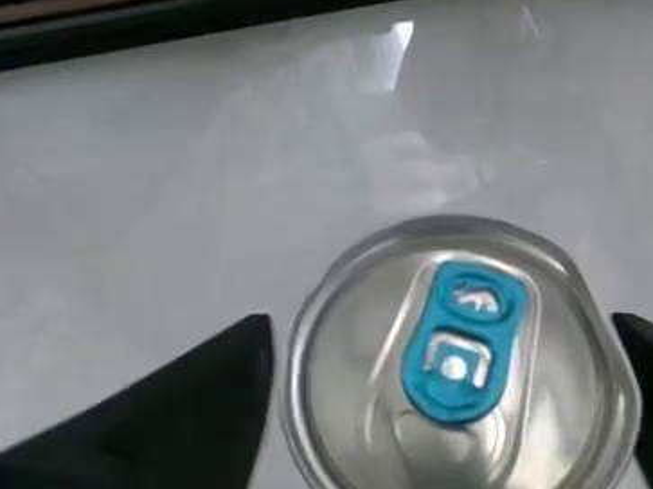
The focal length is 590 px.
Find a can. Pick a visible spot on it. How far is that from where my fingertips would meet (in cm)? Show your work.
Where the fingertips would meet: at (443, 352), depth ≈ 10.9 cm
Can: at (463, 396), depth ≈ 8.6 cm
Ahead = object depth - fingertip depth = 8.6 - 10.9 = -2.3 cm
Right of the fingertips ≈ 0.1 cm
Down from the fingertips ≈ 0.3 cm
Distance = sqrt(ahead^2 + right^2 + down^2) = sqrt((-2.3)^2 + 0.1^2 + 0.3^2) = 2.3 cm
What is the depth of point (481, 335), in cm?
9.0
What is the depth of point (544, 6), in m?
0.323
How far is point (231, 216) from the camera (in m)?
0.270
